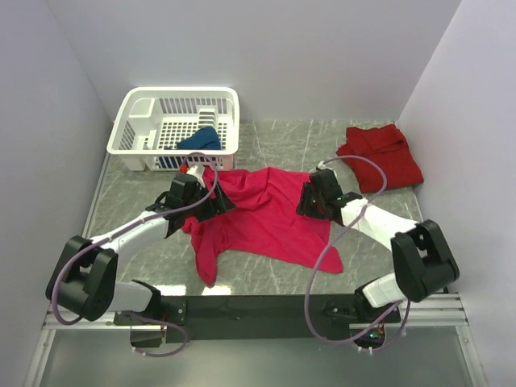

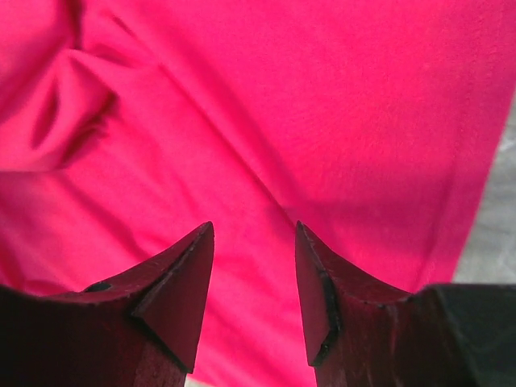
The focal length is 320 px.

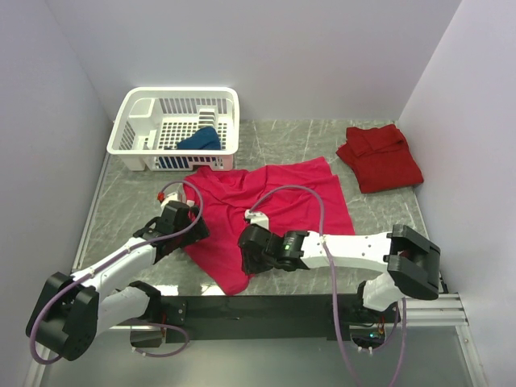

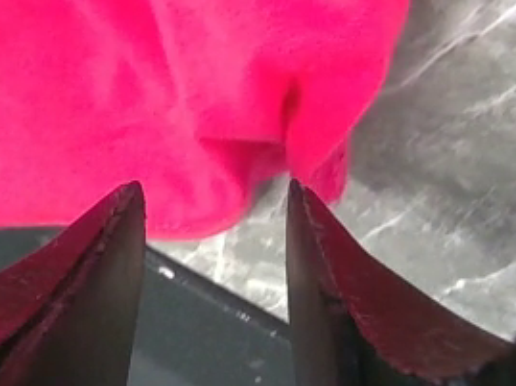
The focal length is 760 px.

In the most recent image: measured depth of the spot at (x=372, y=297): 0.09 meters.
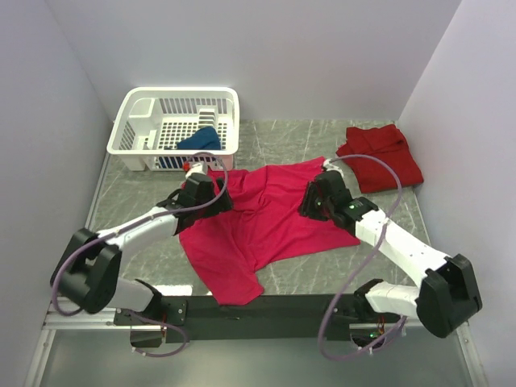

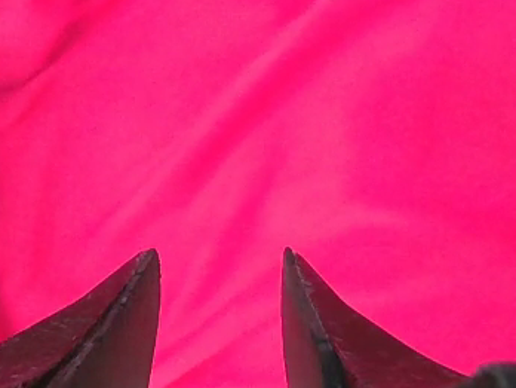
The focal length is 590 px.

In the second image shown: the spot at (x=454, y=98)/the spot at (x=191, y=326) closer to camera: The spot at (x=191, y=326).
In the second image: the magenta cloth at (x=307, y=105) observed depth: 0.16 meters.
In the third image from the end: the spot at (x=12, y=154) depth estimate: 0.20 meters.
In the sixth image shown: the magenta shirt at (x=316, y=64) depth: 0.24 meters.
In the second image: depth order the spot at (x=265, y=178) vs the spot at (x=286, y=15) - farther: The spot at (x=265, y=178).
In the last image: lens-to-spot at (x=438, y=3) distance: 0.22 meters.
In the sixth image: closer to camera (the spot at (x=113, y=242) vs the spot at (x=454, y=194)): The spot at (x=454, y=194).
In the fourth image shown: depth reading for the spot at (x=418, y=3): 0.17 meters.
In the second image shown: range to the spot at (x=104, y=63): 0.18 meters.
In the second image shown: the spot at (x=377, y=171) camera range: 0.16 meters.
